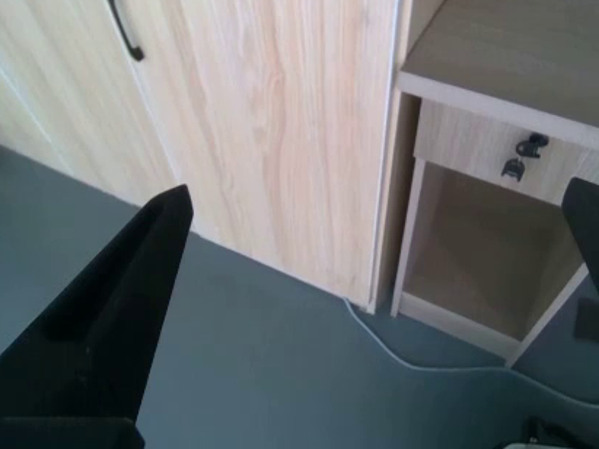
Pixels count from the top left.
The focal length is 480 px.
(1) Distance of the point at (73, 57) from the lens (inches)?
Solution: Depth: 32.0 inches.
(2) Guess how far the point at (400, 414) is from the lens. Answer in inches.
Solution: It's roughly 37.6 inches from the lens.
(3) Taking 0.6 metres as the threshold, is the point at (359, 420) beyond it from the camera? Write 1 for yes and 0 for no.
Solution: 1
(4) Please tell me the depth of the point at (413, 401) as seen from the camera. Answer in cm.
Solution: Looks like 96.7 centimetres.
